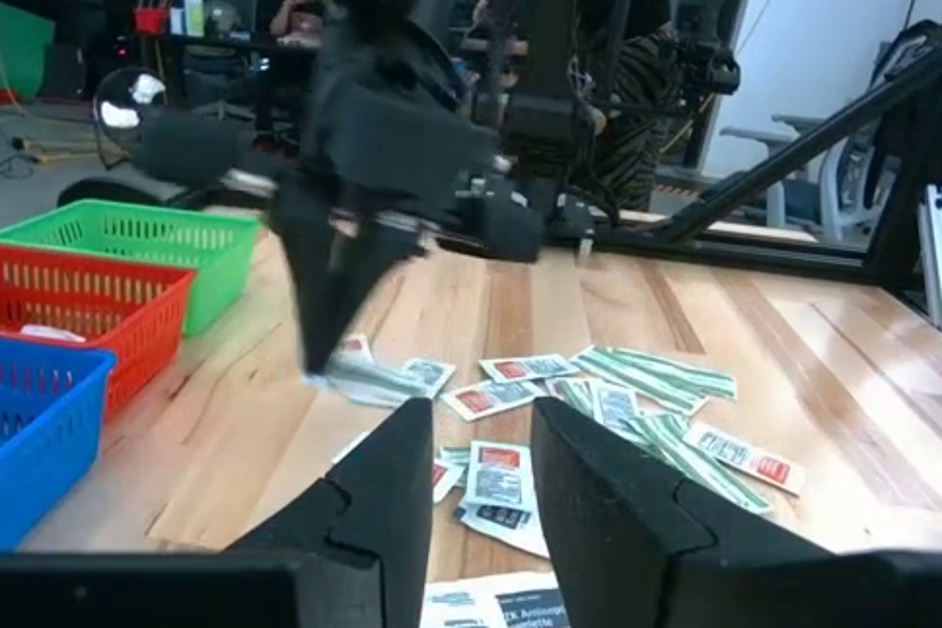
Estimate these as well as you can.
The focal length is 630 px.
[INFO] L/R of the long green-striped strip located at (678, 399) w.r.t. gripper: right
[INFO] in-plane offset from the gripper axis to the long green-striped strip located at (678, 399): right: 6.0 in, down: 5.2 in
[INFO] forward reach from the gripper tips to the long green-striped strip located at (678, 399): 10.7 in
